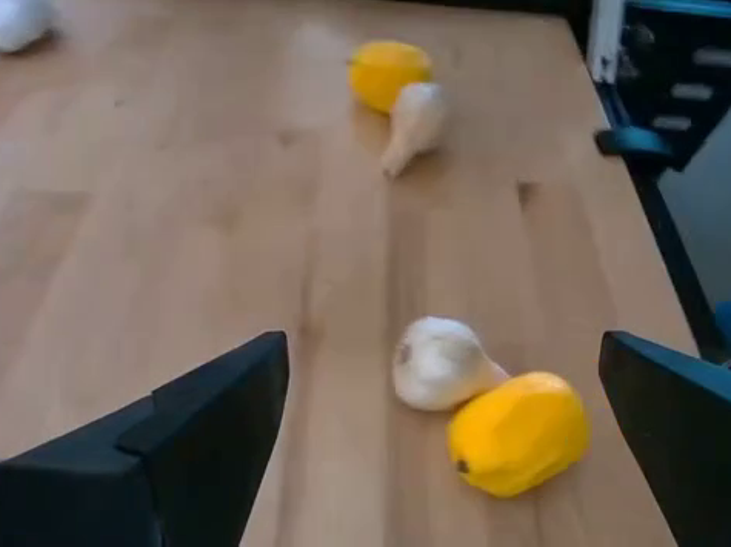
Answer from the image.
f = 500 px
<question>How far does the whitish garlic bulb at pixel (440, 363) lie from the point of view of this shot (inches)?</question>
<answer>9.0</answer>
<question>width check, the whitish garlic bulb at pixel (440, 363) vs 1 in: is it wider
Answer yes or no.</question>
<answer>yes</answer>
